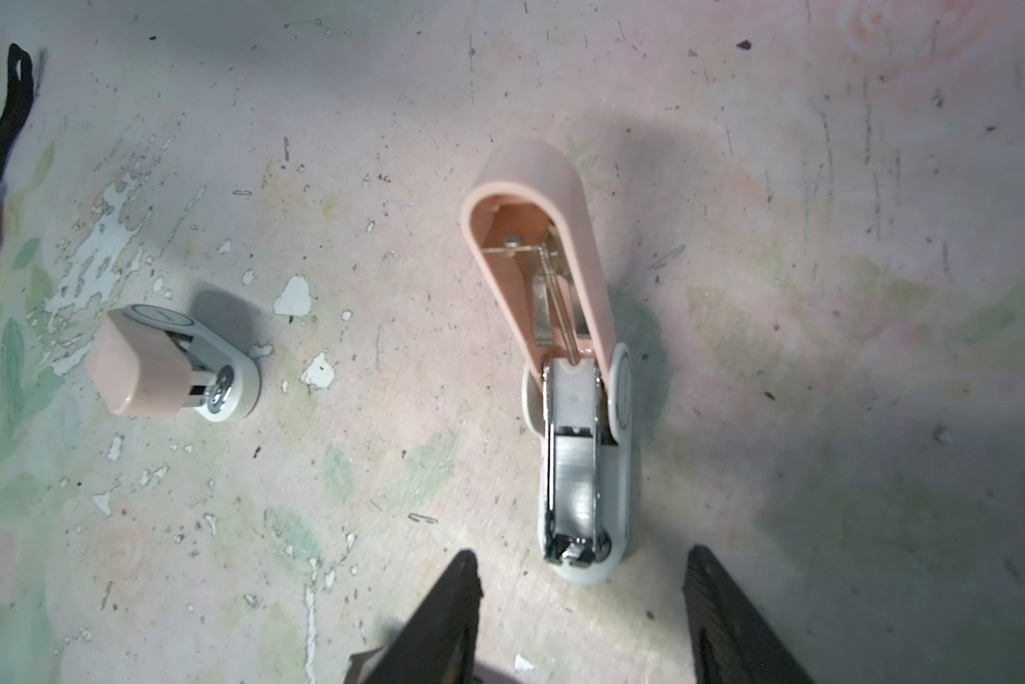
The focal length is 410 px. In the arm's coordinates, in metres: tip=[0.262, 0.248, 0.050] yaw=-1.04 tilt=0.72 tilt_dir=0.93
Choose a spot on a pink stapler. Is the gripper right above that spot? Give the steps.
Pink stapler: pixel (570, 395)
Going straight down, the gripper lands at: (599, 540)
Offset right in the image ≈ -0.006 m
Offset up in the image ≈ 0.037 m
Image right, in the arm's axes = (cos(yaw), sin(yaw)) = (cos(-1.04), sin(-1.04)) = (0.506, -0.862)
Image up, in the arm's axes = (-sin(yaw), cos(yaw)) = (0.862, 0.506)
Move = offset right × image right + offset up × image up = -0.006 × (0.506, -0.862) + 0.037 × (0.862, 0.506) = (0.029, 0.024) m
Target = tip + move = (0.262, 0.248) + (0.029, 0.024) = (0.291, 0.272) m
Distance to move = √(0.029² + 0.024²) = 0.038 m
Lined up (within 0.02 m)? 0.038 ≥ 0.02, so no
